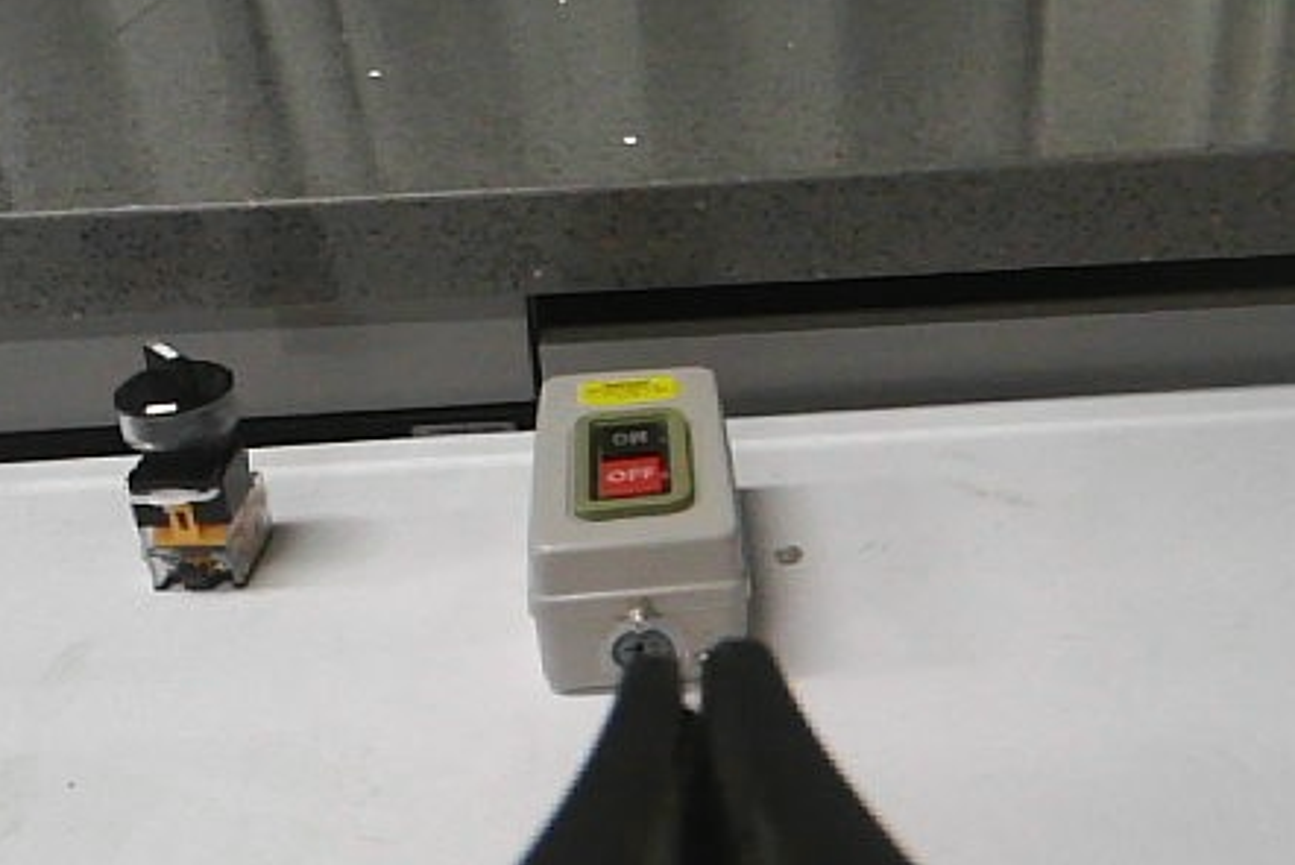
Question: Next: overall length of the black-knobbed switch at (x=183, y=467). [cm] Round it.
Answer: 8

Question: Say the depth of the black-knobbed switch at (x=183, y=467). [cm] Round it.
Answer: 43

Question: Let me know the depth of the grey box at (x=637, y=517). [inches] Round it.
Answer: 15

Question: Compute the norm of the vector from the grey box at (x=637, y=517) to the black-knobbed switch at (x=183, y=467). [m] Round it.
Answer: 0.14

